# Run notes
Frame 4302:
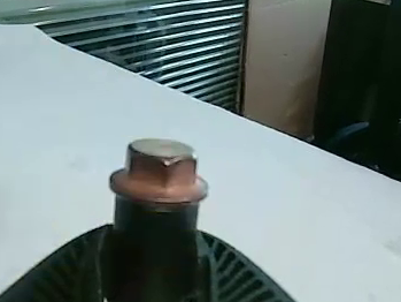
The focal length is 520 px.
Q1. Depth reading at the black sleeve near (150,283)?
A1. 0.121 m

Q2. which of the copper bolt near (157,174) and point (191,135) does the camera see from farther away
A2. point (191,135)

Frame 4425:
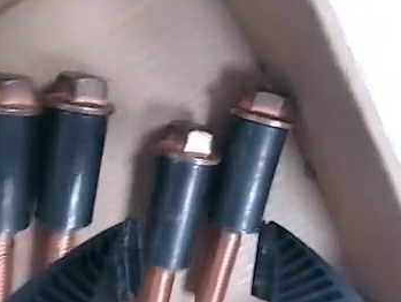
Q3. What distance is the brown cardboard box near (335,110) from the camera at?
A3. 0.139 m

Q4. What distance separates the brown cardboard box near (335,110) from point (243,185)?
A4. 0.036 m

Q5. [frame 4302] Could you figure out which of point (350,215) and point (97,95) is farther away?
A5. point (97,95)

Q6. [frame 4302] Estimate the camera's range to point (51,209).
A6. 0.351 m

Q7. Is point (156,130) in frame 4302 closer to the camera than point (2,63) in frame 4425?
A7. no

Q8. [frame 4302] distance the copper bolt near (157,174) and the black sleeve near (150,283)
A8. 0.026 m

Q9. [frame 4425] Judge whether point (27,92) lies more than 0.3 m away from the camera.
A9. no

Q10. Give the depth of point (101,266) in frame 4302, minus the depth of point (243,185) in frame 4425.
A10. -0.035 m

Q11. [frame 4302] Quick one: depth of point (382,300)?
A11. 0.315 m

